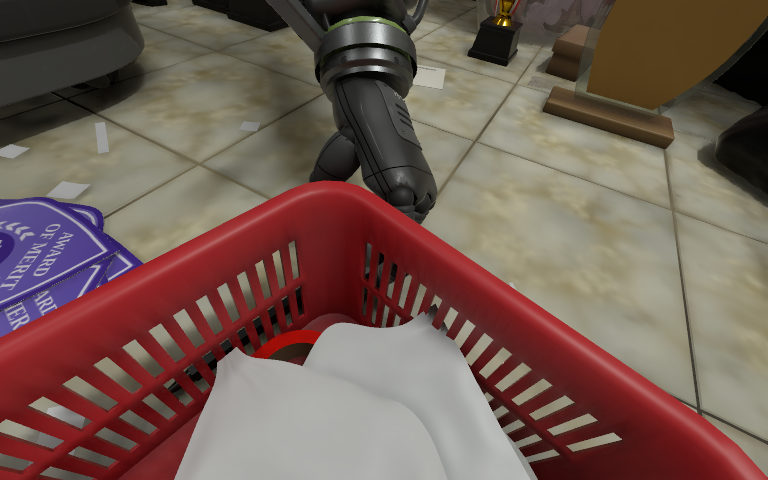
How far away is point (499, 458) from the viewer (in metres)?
0.116

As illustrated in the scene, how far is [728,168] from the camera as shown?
1.178ft

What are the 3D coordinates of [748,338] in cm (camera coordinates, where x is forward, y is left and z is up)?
(21.5, -24.8, -6.7)

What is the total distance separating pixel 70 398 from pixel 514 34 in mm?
628

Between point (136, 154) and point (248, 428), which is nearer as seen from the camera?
point (248, 428)

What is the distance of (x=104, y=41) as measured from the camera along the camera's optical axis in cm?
30.1

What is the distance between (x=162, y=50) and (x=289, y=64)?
0.178 m

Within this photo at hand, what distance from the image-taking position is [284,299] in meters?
0.193

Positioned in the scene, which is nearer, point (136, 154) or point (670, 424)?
point (670, 424)

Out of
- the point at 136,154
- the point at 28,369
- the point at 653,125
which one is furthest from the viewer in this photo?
the point at 653,125

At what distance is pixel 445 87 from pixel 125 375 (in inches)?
18.05

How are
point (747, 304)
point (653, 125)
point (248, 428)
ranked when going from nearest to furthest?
point (248, 428), point (747, 304), point (653, 125)

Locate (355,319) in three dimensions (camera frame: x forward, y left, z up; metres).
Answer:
(0.194, 0.018, -0.049)

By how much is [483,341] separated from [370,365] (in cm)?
9.0

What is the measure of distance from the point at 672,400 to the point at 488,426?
0.059 metres

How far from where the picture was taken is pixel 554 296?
0.224 metres

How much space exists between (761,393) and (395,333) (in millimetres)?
231

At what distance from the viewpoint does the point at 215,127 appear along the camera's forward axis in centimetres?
32.8

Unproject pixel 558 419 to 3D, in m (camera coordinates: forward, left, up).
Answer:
(0.121, -0.067, -0.069)

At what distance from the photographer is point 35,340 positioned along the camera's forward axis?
93mm

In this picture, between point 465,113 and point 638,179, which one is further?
point 465,113

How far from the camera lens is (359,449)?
0.380 feet

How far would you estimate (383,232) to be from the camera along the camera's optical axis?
0.470ft
